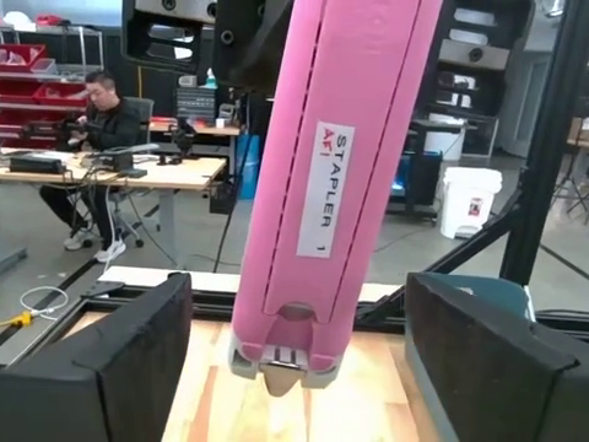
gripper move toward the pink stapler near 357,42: right 1 cm, then up 6 cm, then forward 1 cm
